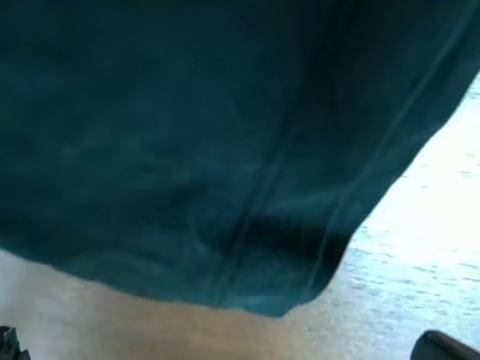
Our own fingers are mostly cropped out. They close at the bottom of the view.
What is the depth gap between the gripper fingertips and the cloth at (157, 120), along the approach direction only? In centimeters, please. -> 4.2
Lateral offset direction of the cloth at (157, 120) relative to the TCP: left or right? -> left
